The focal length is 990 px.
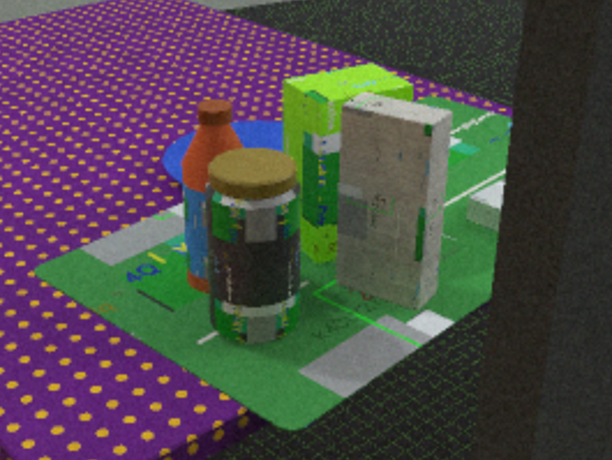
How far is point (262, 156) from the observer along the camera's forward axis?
79.1 cm

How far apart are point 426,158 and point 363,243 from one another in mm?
108

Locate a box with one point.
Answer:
(391, 197)

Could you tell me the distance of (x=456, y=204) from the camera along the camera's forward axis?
105.2 cm

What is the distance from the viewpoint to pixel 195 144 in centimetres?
83.8

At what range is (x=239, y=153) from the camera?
79.5 centimetres

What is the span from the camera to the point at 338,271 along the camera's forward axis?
35.34 inches

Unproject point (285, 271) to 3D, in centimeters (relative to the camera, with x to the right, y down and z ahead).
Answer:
(-1.7, 3.3, 79.2)

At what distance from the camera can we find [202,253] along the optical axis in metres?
0.869

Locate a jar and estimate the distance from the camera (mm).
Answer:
(252,243), 767 mm

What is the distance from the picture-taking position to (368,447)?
6.466 ft

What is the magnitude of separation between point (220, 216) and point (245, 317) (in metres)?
0.091

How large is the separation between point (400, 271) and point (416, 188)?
0.083 metres

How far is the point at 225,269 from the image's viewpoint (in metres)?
0.786

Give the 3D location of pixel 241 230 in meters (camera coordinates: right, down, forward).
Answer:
(-0.050, 0.000, 0.762)

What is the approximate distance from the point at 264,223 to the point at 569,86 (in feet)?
1.737
